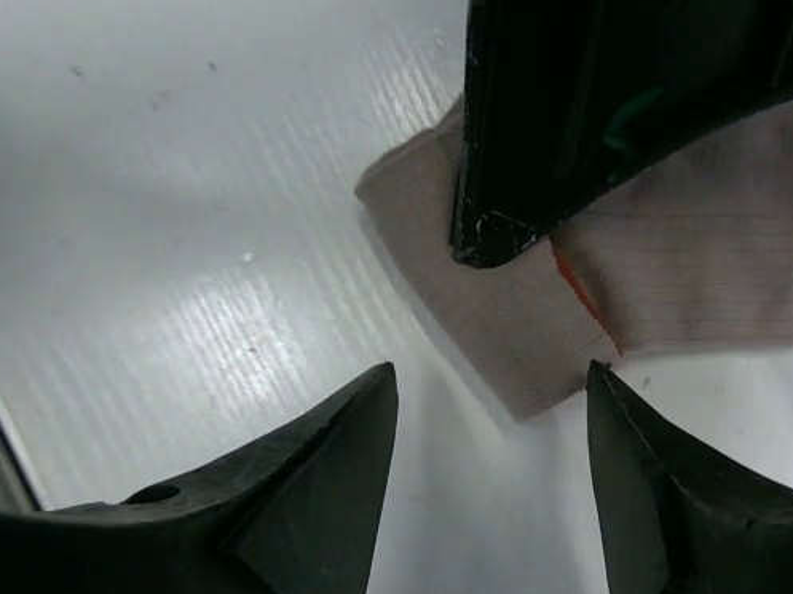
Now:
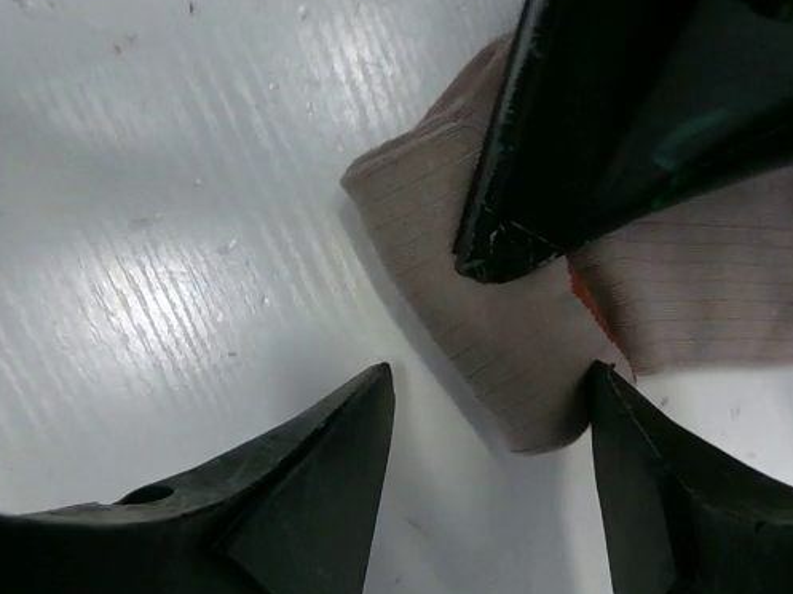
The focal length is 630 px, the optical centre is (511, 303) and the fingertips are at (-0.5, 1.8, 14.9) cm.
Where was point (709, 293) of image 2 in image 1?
[697, 278]
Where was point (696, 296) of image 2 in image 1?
[684, 281]
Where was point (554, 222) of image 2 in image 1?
[528, 207]
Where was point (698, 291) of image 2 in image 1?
[685, 276]
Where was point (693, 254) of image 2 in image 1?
[680, 243]
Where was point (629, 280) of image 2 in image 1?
[615, 265]
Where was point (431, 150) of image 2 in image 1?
[420, 156]
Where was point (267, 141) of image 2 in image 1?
[276, 168]
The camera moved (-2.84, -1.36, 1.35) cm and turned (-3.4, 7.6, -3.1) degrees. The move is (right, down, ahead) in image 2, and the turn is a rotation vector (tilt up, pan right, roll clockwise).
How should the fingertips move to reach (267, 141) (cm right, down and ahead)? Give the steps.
In image 1: (276, 168)
Lens distortion: small
Without the rotation = (276, 168) rotated by (3.4, -7.6, 3.1) degrees = (180, 103)
Disparity in x = 180 - 267 = -87 px
Pixels from centre = 180 - 511 = -331 px
Depth = (focal length * move right - pixels from centre * move ahead) / disparity = (630 * (-2.84) - (-331) * 1.35) / (-87) = (-1789.2 - (-446.85)) / (-87) = -1342.35 / (-87) = 15.4 cm
Right of the camera = (x - centre x) * depth / focal length = (267 - 511) * 15.4 / 630 = -6.0 cm
Down from the camera = (y - centre y) * depth / focal length = (141 - 303) * 15.4 / 630 = -4.0 cm
From the fingertips = (right, down, depth) - fingertips = (-6.0, -4.0, 15.4) - (-0.5, 1.8, 14.9) = (-5.5, -5.8, 0.5) cm
Is that point where the fingertips would close? no
